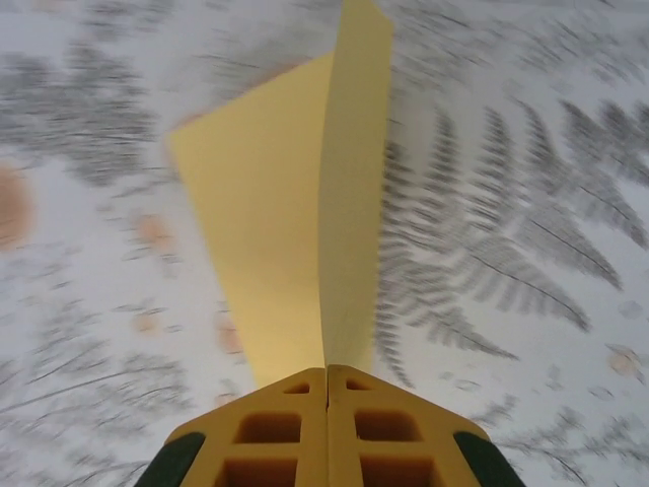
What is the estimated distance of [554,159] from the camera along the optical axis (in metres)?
0.147

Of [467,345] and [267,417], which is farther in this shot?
[467,345]

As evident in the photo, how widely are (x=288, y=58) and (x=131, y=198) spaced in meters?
0.089

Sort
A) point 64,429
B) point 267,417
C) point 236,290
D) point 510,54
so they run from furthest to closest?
point 64,429, point 236,290, point 510,54, point 267,417

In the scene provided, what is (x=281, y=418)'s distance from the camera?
72 millimetres

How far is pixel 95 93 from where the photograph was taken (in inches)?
6.57

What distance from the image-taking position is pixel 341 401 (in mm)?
74

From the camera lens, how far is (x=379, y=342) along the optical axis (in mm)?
166

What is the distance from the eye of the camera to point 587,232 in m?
0.150

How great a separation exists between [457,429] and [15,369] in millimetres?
216

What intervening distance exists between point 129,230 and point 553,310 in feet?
0.586

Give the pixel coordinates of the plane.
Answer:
[294,223]

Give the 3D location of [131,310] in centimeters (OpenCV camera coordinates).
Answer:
(-8.8, 3.1, 17.9)

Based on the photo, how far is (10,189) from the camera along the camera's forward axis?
178 mm

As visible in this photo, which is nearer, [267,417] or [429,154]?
[267,417]

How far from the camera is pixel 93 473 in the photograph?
195 mm

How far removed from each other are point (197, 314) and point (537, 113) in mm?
159

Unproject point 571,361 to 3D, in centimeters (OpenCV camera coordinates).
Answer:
(9.8, 4.7, 15.7)
